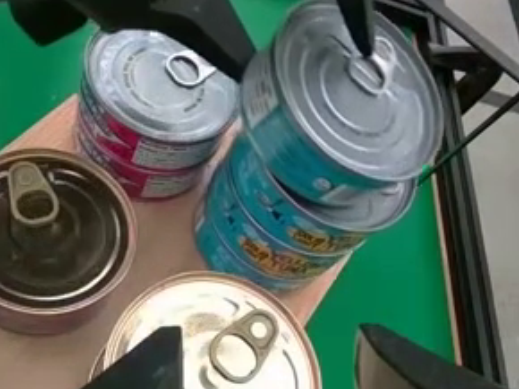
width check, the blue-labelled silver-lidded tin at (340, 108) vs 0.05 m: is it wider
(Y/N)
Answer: Y
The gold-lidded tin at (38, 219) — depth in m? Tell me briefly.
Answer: Estimated at 0.260 m.
